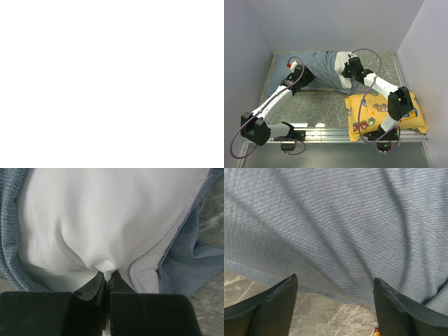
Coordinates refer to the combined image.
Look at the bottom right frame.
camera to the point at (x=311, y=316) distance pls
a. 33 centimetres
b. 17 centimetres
a
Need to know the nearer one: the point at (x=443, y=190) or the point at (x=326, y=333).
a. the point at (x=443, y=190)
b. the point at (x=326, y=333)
a
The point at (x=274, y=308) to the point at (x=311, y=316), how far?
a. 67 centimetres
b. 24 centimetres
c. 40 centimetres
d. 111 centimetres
b
